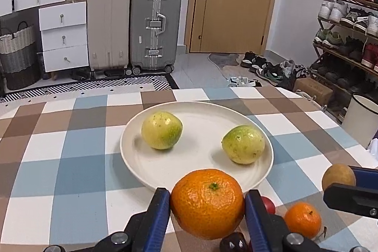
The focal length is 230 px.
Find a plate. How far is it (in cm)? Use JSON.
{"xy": [145, 169], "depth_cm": 26.9}
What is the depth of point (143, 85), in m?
1.441
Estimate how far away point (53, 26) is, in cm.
113.1
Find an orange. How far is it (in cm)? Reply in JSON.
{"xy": [207, 203], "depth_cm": 11.0}
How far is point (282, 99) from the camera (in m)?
0.498
